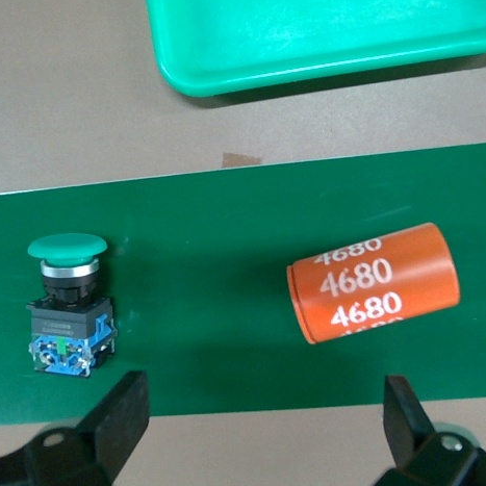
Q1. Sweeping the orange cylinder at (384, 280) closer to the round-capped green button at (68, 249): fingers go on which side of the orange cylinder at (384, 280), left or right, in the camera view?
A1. right

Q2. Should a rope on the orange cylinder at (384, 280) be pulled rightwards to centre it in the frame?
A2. no

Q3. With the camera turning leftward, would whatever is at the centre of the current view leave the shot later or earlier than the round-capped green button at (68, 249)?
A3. earlier

